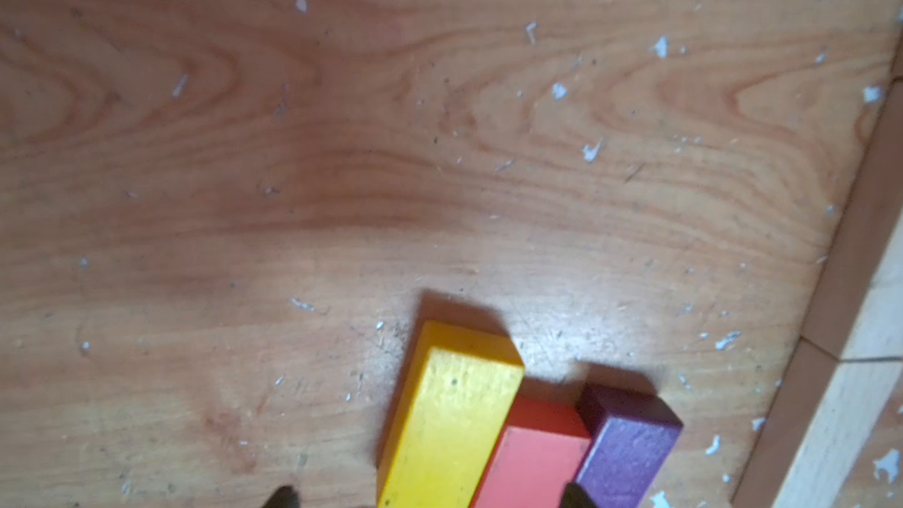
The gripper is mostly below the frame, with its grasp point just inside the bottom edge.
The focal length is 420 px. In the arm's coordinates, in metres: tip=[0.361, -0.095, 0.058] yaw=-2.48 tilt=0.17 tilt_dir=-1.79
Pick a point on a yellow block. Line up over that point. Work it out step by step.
Yellow block: pixel (447, 425)
Going straight down, the gripper lands at: (415, 417)
Gap right in the image ≈ 0.010 m
Gap up in the image ≈ -0.004 m
Image right, in the arm's axes = (cos(yaw), sin(yaw)) = (cos(-2.48), sin(-2.48)) = (-0.789, -0.614)
Image up, in the arm's axes = (-sin(yaw), cos(yaw)) = (0.614, -0.789)
Move = gap right × image right + gap up × image up = 0.010 × (-0.789, -0.614) + (-0.004) × (0.614, -0.789) = (-0.010, -0.003) m
Goal = tip + move = (0.361, -0.095) + (-0.010, -0.003) = (0.351, -0.098) m
Distance to move = √((-0.010)² + (-0.003)²) = 0.010 m
Lined up to begin with (within 0.02 m)? 0.010 < 0.02, so yes
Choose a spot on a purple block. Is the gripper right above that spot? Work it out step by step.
Purple block: pixel (623, 458)
Going straight down, the gripper lands at: (415, 417)
Gap right in the image ≈ 0.067 m
Gap up in the image ≈ -0.021 m
Image right, in the arm's axes = (cos(yaw), sin(yaw)) = (cos(-2.48), sin(-2.48)) = (-0.789, -0.614)
Image up, in the arm's axes = (-sin(yaw), cos(yaw)) = (0.614, -0.789)
Move = gap right × image right + gap up × image up = 0.067 × (-0.789, -0.614) + (-0.021) × (0.614, -0.789) = (-0.066, -0.025) m
Goal = tip + move = (0.361, -0.095) + (-0.066, -0.025) = (0.295, -0.120) m
Distance to move = √((-0.066)² + (-0.025)²) = 0.071 m
Lined up (within 0.02 m)? 0.071 ≥ 0.02, so no
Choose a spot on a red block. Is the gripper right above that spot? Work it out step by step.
Red block: pixel (523, 490)
Going straight down, the gripper lands at: (415, 417)
Gap right in the image ≈ 0.036 m
Gap up in the image ≈ -0.030 m
Image right, in the arm's axes = (cos(yaw), sin(yaw)) = (cos(-2.48), sin(-2.48)) = (-0.789, -0.614)
Image up, in the arm's axes = (-sin(yaw), cos(yaw)) = (0.614, -0.789)
Move = gap right × image right + gap up × image up = 0.036 × (-0.789, -0.614) + (-0.030) × (0.614, -0.789) = (-0.047, 0.002) m
Goal = tip + move = (0.361, -0.095) + (-0.047, 0.002) = (0.314, -0.093) m
Distance to move = √((-0.047)² + 0.002²) = 0.047 m
Lined up (within 0.02 m)? 0.047 ≥ 0.02, so no
